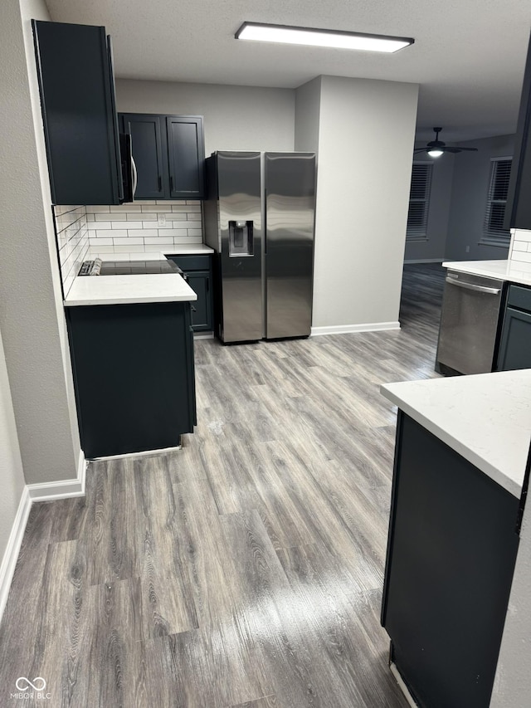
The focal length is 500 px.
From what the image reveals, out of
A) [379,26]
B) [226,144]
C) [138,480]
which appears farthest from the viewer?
[226,144]

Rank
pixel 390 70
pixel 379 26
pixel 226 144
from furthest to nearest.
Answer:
pixel 226 144 → pixel 390 70 → pixel 379 26

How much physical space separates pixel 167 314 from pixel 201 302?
7.12 feet

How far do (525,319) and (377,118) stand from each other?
256 centimetres

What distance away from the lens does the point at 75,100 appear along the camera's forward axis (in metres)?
2.23

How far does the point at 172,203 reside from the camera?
489 cm

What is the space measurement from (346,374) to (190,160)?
2406 mm

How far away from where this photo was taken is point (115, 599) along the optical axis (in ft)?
5.74

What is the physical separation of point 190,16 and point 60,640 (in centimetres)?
312

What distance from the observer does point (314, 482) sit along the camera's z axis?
2.49 m

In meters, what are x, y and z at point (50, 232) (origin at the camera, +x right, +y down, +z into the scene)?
(-0.91, -0.51, 2.12)

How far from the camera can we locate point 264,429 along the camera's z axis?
3039mm

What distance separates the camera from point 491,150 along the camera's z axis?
878 cm

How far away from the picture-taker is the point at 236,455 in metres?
2.74

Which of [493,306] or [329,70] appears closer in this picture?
[493,306]

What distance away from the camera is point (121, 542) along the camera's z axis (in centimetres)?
204

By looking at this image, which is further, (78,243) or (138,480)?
(78,243)

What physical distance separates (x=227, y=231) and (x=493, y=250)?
6.30 metres

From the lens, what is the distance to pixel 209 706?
4.54ft

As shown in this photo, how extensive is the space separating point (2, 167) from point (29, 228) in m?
0.24

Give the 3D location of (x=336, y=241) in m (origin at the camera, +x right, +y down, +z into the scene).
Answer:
(0.68, -1.09, 4.81)

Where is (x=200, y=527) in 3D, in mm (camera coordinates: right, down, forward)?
(-281, 748, 2154)

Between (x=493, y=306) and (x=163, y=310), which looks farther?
(x=493, y=306)
